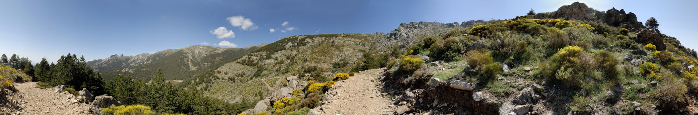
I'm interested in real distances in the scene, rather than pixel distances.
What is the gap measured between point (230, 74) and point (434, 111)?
3566 cm

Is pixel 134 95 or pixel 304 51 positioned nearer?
pixel 134 95

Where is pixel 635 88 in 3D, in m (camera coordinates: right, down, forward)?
(6.64, 0.71, 4.72)

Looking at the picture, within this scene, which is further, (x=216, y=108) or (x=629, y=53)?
(x=216, y=108)

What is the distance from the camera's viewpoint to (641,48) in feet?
31.3

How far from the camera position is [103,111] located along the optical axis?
9.05 meters

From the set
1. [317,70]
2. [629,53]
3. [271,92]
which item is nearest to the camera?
[629,53]

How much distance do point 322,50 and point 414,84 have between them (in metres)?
37.5

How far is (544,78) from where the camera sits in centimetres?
595

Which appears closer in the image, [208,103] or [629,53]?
[629,53]

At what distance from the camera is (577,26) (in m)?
14.6

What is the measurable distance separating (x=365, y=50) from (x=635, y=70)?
44.7m

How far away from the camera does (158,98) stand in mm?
16625

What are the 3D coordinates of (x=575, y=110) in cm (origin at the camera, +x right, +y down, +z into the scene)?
(501, 116, 450)

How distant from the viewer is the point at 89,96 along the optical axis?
55.4 ft

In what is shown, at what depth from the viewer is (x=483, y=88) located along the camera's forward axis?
6332 mm

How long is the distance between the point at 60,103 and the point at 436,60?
922 inches

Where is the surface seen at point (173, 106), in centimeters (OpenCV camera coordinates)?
(-1379, 382, 1602)

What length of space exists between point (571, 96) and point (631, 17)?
25.6 meters

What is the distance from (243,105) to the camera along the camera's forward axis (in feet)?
69.1

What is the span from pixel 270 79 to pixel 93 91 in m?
16.7

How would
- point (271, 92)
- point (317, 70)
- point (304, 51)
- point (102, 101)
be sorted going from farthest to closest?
point (304, 51), point (317, 70), point (271, 92), point (102, 101)

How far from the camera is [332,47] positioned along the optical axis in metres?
48.1
